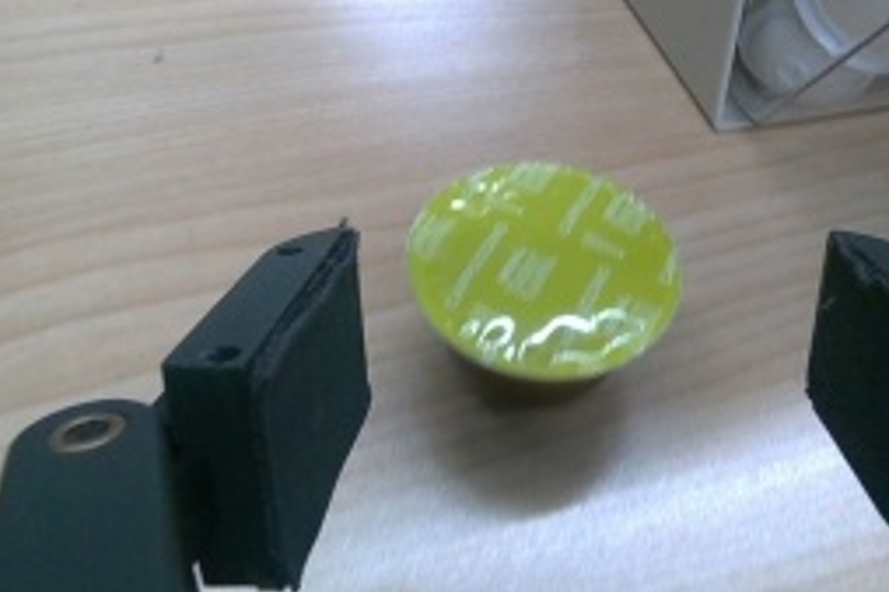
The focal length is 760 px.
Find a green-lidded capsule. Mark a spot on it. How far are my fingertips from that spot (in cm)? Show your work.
Where the fingertips would meet: pixel (610, 308), depth ≈ 11.2 cm
Green-lidded capsule: pixel (544, 271), depth ≈ 14.3 cm
Ahead = object depth − fingertip depth = 14.3 − 11.2 = 3.1 cm
Right of the fingertips ≈ -1.0 cm
Down from the fingertips ≈ -0.6 cm
Straight-line distance = √(ahead² + right² + down²) = √(3.1² + (-1.0)² + (-0.6)²) = 3.3 cm
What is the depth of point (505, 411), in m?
0.17
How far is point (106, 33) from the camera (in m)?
0.23
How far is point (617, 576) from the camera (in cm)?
14.7
